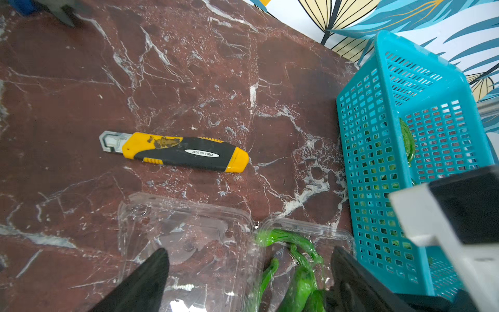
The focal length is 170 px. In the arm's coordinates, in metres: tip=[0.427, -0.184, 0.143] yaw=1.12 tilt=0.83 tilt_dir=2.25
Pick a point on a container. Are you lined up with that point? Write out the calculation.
Container: at (205, 234)
Going straight down, the gripper lands at: (204, 228)
Offset right in the picture ~ 0.002 m
Offset up in the picture ~ -0.006 m
Picture right, in the arm's axes = (cos(yaw), sin(yaw)) = (cos(1.12), sin(1.12)) = (0.436, 0.900)
Picture up, in the arm's axes = (-sin(yaw), cos(yaw)) = (-0.900, 0.436)
Move = offset right * picture right + offset up * picture up = 0.002 * (0.436, 0.900) + (-0.006) * (-0.900, 0.436) = (0.006, -0.001) m
Goal = tip + move = (0.427, -0.184) + (0.006, -0.001) = (0.433, -0.185) m
Length of the move = sqrt(0.006**2 + (-0.001)**2) = 0.006 m
Lined up (within 0.02 m)? 0.006 < 0.02, so yes
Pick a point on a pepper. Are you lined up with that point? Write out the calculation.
Pepper: at (278, 235)
Going straight down, the gripper lands at: (204, 228)
Offset right in the picture ~ 0.097 m
Offset up in the picture ~ -0.013 m
Picture right, in the arm's axes = (cos(yaw), sin(yaw)) = (cos(1.12), sin(1.12)) = (0.436, 0.900)
Picture up, in the arm's axes = (-sin(yaw), cos(yaw)) = (-0.900, 0.436)
Move = offset right * picture right + offset up * picture up = 0.097 * (0.436, 0.900) + (-0.013) * (-0.900, 0.436) = (0.054, 0.082) m
Goal = tip + move = (0.427, -0.184) + (0.054, 0.082) = (0.481, -0.102) m
Length of the move = sqrt(0.054**2 + 0.082**2) = 0.098 m
Lined up (within 0.02 m)? 0.098 >= 0.02, so no
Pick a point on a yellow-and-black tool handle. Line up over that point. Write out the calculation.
Yellow-and-black tool handle: at (205, 153)
Going straight down, the gripper lands at: (204, 228)
Offset right in the picture ~ -0.008 m
Offset up in the picture ~ 0.078 m
Picture right, in the arm's axes = (cos(yaw), sin(yaw)) = (cos(1.12), sin(1.12)) = (0.436, 0.900)
Picture up, in the arm's axes = (-sin(yaw), cos(yaw)) = (-0.900, 0.436)
Move = offset right * picture right + offset up * picture up = -0.008 * (0.436, 0.900) + 0.078 * (-0.900, 0.436) = (-0.074, 0.027) m
Goal = tip + move = (0.427, -0.184) + (-0.074, 0.027) = (0.353, -0.157) m
Length of the move = sqrt((-0.074)**2 + 0.027**2) = 0.079 m
Lined up before moving (within 0.02 m)? 0.079 >= 0.02, so no
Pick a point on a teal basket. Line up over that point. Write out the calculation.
Teal basket: at (408, 85)
Going straight down, the gripper lands at: (204, 228)
Offset right in the picture ~ 0.358 m
Offset up in the picture ~ 0.231 m
Picture right, in the arm's axes = (cos(yaw), sin(yaw)) = (cos(1.12), sin(1.12)) = (0.436, 0.900)
Picture up, in the arm's axes = (-sin(yaw), cos(yaw)) = (-0.900, 0.436)
Move = offset right * picture right + offset up * picture up = 0.358 * (0.436, 0.900) + 0.231 * (-0.900, 0.436) = (-0.052, 0.423) m
Goal = tip + move = (0.427, -0.184) + (-0.052, 0.423) = (0.375, 0.239) m
Length of the move = sqrt((-0.052)**2 + 0.423**2) = 0.426 m
Lined up before moving (within 0.02 m)? 0.426 >= 0.02, so no
